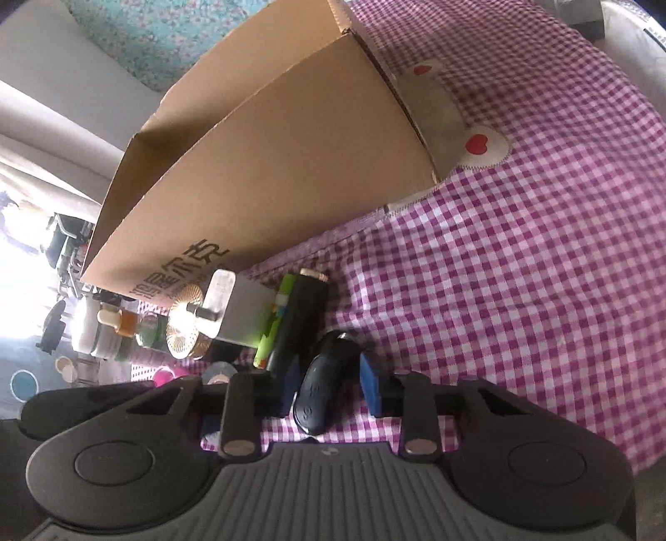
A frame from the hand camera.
Where along the depth axis is the black cylinder at (302, 316), counting from the camera (millimeters)? A rough figure will do. around 178 mm
Depth to the open cardboard box at (271, 175), please. Use millimeters. A rough figure will do. around 149 mm
Range to the purple checked cloth at (520, 271) (millimeters)? A rough figure will do. around 127 mm
Range to the black oval remote at (323, 385) (millimeters)? A rough figure will do. around 134 mm
Where along the depth axis is the white charger at (233, 308), counting from the camera (millimeters)? A rough figure will do. around 178 mm
